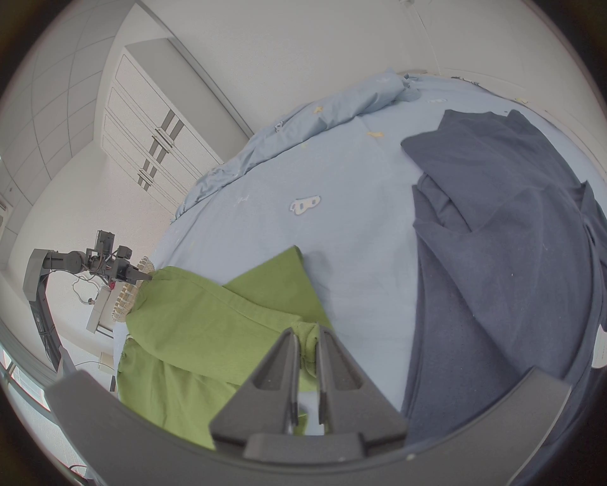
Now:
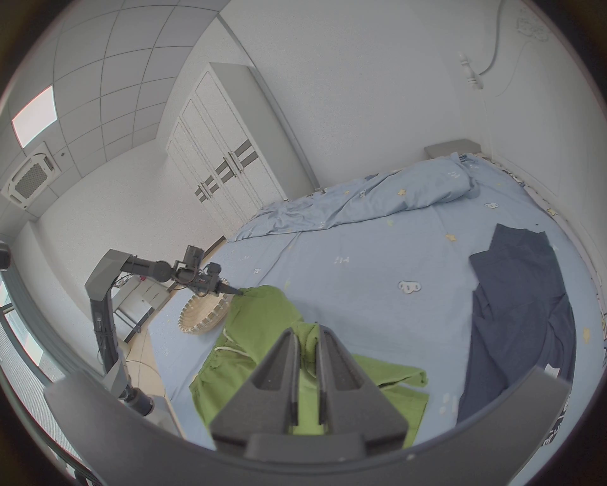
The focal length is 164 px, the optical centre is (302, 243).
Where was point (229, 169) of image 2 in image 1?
[160, 147]
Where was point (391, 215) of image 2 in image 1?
[309, 139]
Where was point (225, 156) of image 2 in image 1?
[154, 134]
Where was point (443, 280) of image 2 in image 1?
[356, 182]
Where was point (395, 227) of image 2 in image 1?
[308, 147]
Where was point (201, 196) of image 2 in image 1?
[144, 184]
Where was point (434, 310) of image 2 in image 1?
[336, 230]
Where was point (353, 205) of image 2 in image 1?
[267, 141]
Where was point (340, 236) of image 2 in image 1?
[250, 177]
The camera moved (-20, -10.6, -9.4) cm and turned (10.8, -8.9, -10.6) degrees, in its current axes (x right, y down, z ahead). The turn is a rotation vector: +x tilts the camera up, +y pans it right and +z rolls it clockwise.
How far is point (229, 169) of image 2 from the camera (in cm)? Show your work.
Match in image 1: (160, 147)
Lens distortion: too large to triangulate
Estimated depth ≈ 154.1 cm
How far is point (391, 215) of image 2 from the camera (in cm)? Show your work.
Match in image 1: (309, 139)
Lens distortion: too large to triangulate
Estimated depth ≈ 57.9 cm
